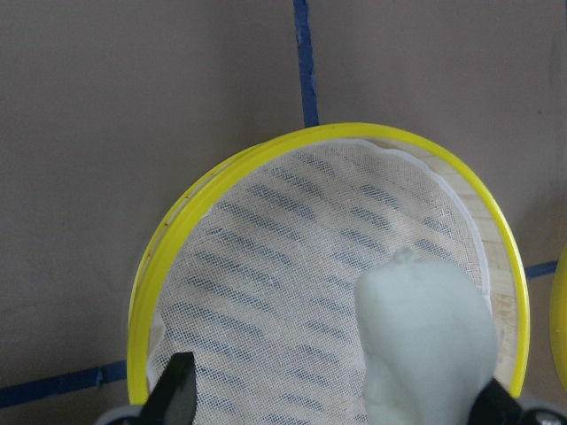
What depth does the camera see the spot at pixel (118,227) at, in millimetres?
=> 220 millimetres.
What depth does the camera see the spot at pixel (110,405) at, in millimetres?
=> 220 millimetres.
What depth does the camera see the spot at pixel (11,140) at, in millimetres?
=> 202 millimetres.
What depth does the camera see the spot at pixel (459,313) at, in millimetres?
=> 153 millimetres.
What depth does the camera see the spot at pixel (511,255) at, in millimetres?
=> 238 millimetres.
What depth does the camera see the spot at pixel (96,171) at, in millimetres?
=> 215 millimetres.
